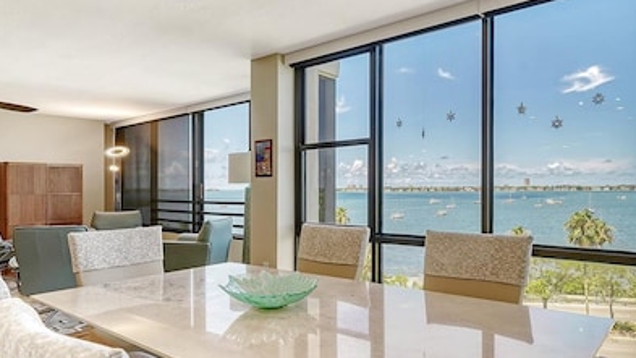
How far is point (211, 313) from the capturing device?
1.58 m

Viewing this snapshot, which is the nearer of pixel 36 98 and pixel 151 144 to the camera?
pixel 36 98

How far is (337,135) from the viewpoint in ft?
13.5

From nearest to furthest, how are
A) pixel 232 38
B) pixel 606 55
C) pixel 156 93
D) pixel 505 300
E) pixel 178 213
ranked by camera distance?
pixel 505 300 < pixel 606 55 < pixel 232 38 < pixel 156 93 < pixel 178 213

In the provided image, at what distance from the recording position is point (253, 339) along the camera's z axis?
1.29 metres

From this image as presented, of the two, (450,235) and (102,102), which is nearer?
(450,235)

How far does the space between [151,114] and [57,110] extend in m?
1.37

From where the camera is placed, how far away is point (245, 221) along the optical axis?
5.34 m

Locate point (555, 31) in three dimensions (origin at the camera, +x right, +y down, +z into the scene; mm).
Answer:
(1580, -971, 2824)

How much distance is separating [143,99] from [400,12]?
435 cm

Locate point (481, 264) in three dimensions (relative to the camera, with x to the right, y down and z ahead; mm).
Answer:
(729, 381, 1908)

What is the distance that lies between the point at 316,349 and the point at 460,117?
249 centimetres

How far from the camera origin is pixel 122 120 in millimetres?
8231

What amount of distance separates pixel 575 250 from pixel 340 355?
2.15 m

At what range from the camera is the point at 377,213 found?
3.73 metres

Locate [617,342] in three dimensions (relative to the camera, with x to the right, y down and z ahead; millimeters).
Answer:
(1818, 991, 2533)

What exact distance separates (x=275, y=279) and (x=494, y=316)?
88cm

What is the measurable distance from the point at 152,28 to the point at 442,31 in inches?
87.6

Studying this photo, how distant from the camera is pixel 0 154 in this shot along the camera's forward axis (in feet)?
24.1

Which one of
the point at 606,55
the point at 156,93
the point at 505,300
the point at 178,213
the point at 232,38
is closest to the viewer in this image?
the point at 505,300

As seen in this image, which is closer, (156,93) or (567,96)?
(567,96)

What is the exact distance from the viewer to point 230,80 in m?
5.25

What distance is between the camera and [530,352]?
1140 mm
